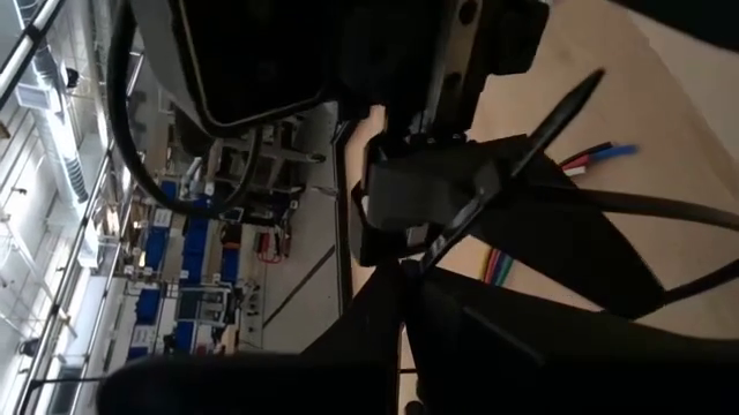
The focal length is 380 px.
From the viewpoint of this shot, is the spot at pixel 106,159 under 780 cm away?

Yes

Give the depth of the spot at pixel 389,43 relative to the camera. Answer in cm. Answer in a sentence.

The camera sees the spot at pixel 389,43 at a depth of 12 cm.

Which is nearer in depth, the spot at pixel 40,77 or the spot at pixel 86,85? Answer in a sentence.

Between the spot at pixel 40,77 and the spot at pixel 86,85, the one that comes first in depth is the spot at pixel 40,77.

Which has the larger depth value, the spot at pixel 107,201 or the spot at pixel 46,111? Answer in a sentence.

From the camera's viewpoint, the farther of the spot at pixel 107,201 and the spot at pixel 46,111 is the spot at pixel 107,201.

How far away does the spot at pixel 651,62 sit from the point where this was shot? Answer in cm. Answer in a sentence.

The z-distance from the camera to the spot at pixel 651,62 is 24 cm.

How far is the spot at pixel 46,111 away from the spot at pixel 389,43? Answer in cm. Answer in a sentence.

The 3D distance between the spot at pixel 46,111 and the spot at pixel 389,43 comes to 504 cm.

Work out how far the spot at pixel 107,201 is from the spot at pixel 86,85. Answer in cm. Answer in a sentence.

The spot at pixel 107,201 and the spot at pixel 86,85 sit about 135 cm from each other.

